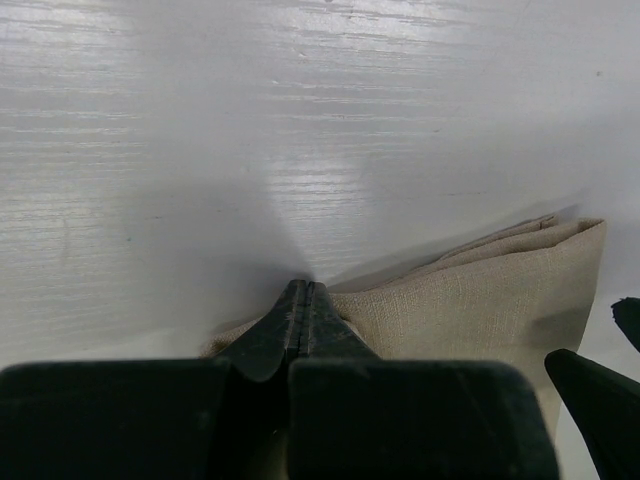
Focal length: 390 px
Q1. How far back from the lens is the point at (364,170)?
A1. Depth: 13.4cm.

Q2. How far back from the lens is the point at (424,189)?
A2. Depth: 14.5cm.

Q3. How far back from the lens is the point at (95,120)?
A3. Depth: 10.4cm.

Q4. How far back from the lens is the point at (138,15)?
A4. Depth: 9.6cm.

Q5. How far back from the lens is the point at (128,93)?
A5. Depth: 10.3cm.

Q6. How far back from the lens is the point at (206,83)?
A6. Depth: 10.8cm.

